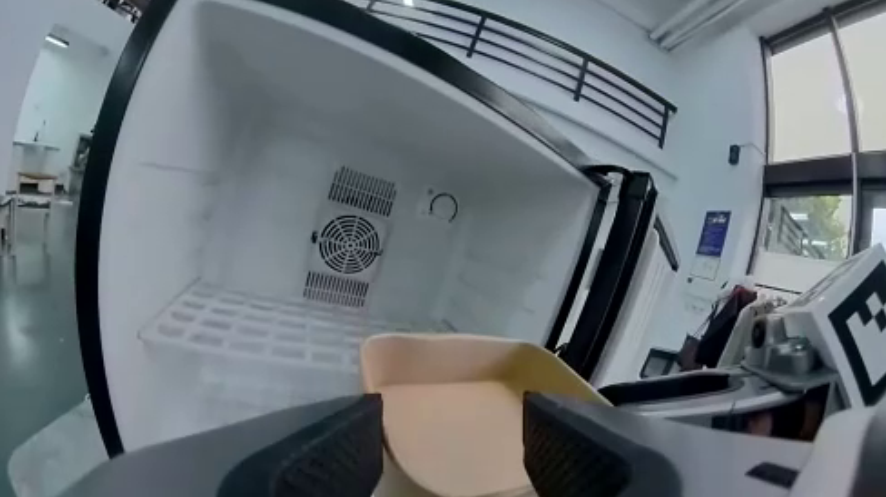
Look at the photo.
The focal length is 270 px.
Quick one: is the round fan grille at pixel column 347, row 243 under 100 millimetres wide? Return a boolean. Answer: true
Give the depth of the fridge at pixel column 304, row 180 relative to the camera. A rough figure will do. Write numbers in words. Answer: three hundred sixteen millimetres
What distance separates the round fan grille at pixel column 347, row 243 from the camera? A rough figure will do. Write numbers in words. Answer: three hundred fifty millimetres
